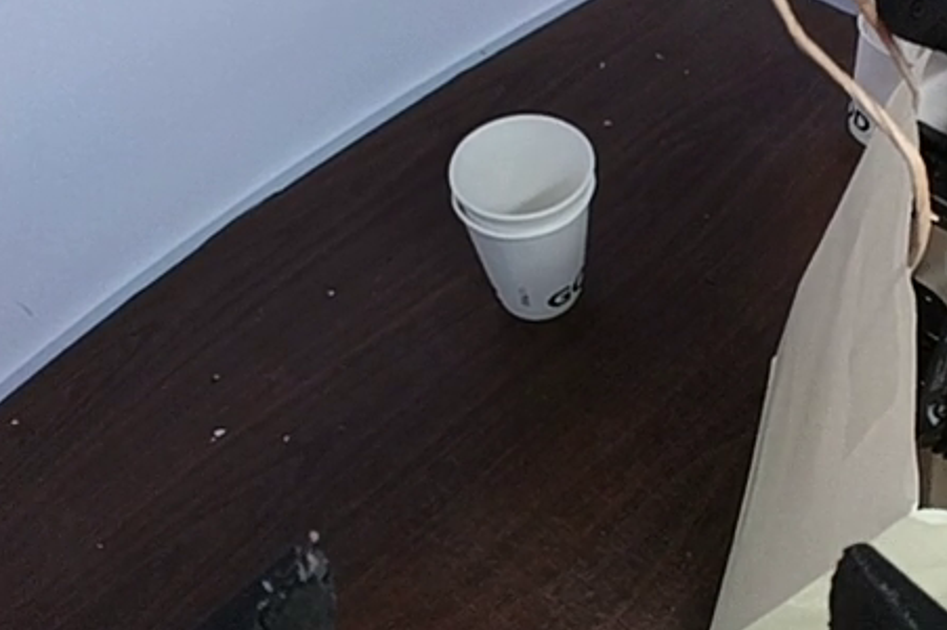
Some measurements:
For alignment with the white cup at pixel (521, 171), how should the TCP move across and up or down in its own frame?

left: 3.9 centimeters and down: 7.0 centimeters

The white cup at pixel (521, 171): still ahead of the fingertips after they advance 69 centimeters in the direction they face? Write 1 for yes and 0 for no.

0

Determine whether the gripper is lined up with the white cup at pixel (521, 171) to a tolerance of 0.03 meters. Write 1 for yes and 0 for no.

0

